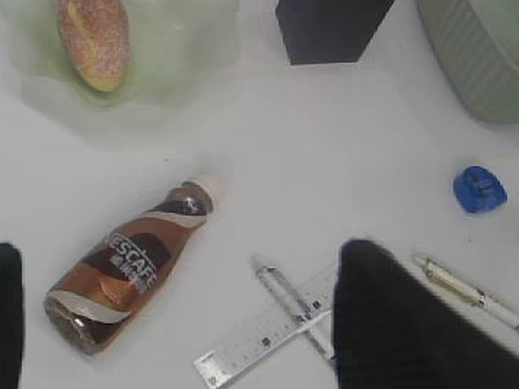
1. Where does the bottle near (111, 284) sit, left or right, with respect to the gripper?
Left.
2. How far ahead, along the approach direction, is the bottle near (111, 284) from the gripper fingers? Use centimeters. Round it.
32 centimeters.
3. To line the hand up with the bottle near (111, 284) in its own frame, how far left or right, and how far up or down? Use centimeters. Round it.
Left by 4 centimeters; down by 22 centimeters.
